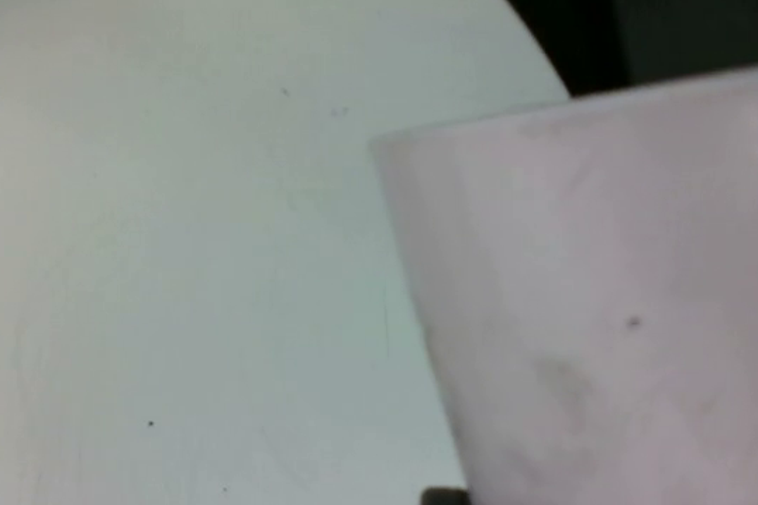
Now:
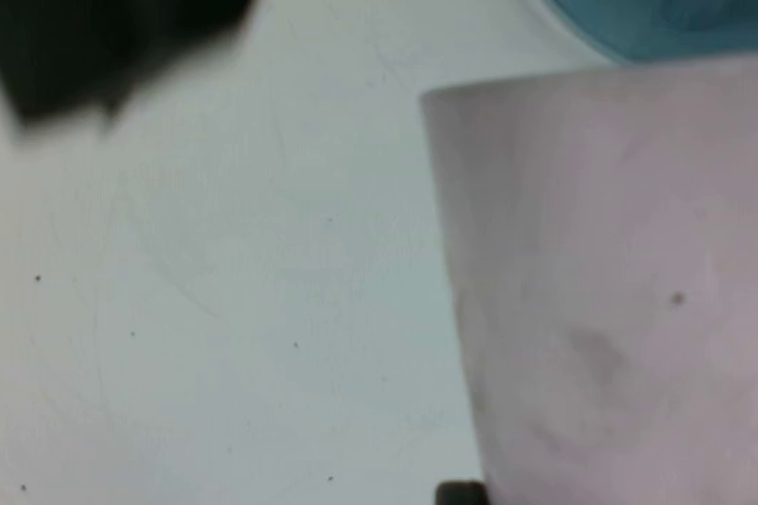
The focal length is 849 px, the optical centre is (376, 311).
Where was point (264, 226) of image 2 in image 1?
[351, 405]
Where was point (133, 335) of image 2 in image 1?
[215, 489]
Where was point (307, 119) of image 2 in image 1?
[405, 313]
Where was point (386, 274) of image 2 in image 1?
[458, 468]
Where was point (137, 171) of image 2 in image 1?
[246, 337]
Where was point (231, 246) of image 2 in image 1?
[319, 419]
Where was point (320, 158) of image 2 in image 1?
[411, 351]
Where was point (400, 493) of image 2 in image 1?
out of view
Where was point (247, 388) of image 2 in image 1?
out of view
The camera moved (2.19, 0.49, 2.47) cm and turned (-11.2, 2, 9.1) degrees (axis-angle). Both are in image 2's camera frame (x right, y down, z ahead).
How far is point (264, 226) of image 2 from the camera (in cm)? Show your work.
In image 1: (351, 405)
Lens distortion: small
Corrected for the turn = (351, 405) rotated by (11.2, -2, -9.1) degrees = (323, 244)
Shift in x = 323 - 264 = 59 px
Pixels from centre = 323 - 376 = -53 px
Depth = (focal length * move right - pixels from centre * move ahead) / shift = (849 * 2.19 - (-53) * 2.47) / 59 = (1859.31 - (-130.91)) / 59 = 1990.22 / 59 = 33.7 cm
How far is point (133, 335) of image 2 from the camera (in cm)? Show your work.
In image 1: (215, 489)
Lens distortion: small
Corrected for the turn = (215, 489) rotated by (11.2, -2, -9.1) degrees = (205, 347)
Shift in x = 205 - 133 = 72 px
Pixels from centre = 205 - 376 = -171 px
Depth = (focal length * move right - pixels from centre * move ahead) / shift = (849 * 2.19 - (-171) * 2.47) / 72 = (1859.31 - (-422.37)) / 72 = 2281.68 / 72 = 31.7 cm
